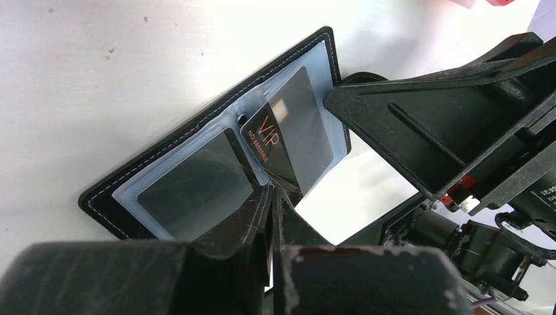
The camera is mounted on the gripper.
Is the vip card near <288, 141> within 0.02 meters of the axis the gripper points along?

Yes.

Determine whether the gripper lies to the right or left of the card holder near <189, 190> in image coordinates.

Right.

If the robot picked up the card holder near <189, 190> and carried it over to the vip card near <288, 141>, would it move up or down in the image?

Up.

